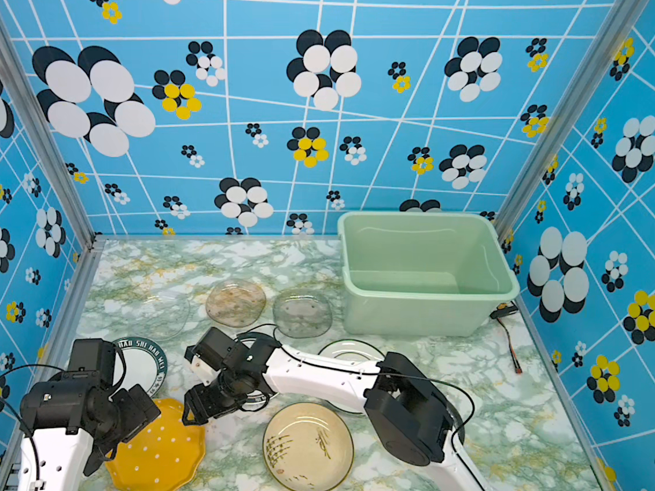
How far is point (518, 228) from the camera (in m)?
1.168
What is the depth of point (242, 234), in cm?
127.1
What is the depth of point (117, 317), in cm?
105.9
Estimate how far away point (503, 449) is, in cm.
85.3
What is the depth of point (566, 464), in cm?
83.5
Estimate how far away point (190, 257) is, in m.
1.183
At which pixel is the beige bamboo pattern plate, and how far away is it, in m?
(308, 447), 0.855 m
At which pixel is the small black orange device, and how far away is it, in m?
(503, 310), 1.054 m
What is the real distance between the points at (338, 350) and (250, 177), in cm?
50.1
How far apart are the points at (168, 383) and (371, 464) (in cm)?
45.6
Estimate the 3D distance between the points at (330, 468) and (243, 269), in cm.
54.6
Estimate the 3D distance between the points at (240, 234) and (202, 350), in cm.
59.7
